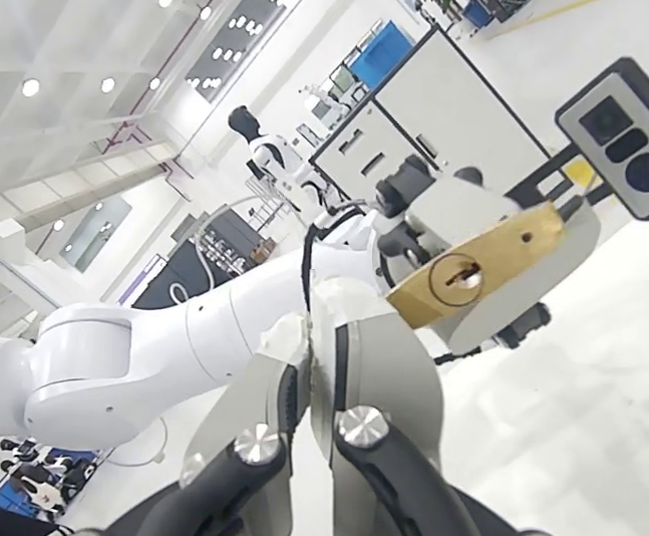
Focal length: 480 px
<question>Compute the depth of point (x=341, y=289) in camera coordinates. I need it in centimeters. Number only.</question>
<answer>11.6</answer>
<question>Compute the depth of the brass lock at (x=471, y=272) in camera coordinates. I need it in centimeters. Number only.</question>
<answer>12.7</answer>
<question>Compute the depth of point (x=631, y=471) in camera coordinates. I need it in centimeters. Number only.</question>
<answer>28.7</answer>
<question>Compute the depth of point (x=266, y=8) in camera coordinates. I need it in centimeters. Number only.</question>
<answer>617.2</answer>
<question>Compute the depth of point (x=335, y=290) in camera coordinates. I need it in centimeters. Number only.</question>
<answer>11.7</answer>
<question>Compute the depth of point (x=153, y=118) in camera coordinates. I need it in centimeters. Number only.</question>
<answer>634.1</answer>
